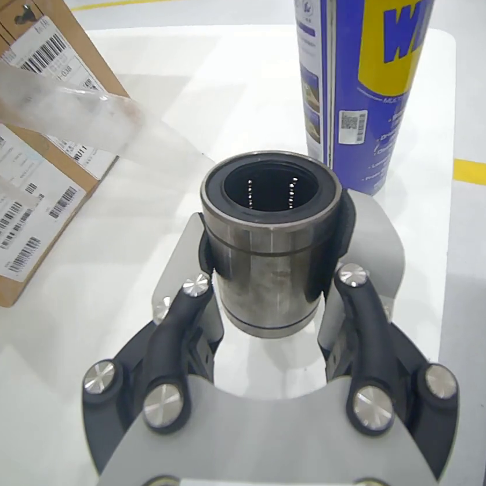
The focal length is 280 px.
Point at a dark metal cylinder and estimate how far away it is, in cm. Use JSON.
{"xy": [267, 300], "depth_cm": 10.4}
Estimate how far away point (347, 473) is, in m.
0.048
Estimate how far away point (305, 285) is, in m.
0.103
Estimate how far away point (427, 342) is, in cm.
17.0
